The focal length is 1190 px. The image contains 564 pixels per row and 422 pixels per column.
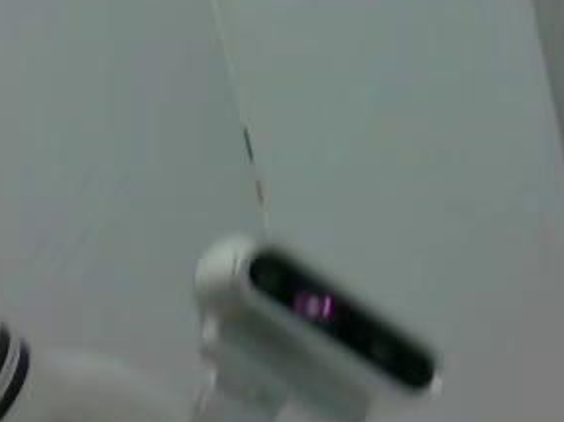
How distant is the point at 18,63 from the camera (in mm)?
1304

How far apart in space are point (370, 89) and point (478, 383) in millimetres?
365

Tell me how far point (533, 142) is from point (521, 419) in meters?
0.325

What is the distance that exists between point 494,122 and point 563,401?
0.337 meters

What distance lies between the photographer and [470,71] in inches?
51.92

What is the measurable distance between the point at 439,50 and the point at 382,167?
147mm

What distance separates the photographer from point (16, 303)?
1.361 metres

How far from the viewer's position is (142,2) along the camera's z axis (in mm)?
1309

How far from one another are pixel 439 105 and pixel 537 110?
0.109m

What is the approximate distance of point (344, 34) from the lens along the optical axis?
4.324ft

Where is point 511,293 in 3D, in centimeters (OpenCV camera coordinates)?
(26.3, 9.4, 136.9)

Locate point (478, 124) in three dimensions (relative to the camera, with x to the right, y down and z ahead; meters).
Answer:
(0.221, -0.097, 1.330)

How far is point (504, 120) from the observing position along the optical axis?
4.357ft

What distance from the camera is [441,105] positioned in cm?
132.8

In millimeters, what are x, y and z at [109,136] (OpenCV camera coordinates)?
(-195, -84, 1335)

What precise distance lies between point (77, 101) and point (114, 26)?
93 millimetres

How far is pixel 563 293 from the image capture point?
1.370 metres

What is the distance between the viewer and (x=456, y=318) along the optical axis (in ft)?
4.515
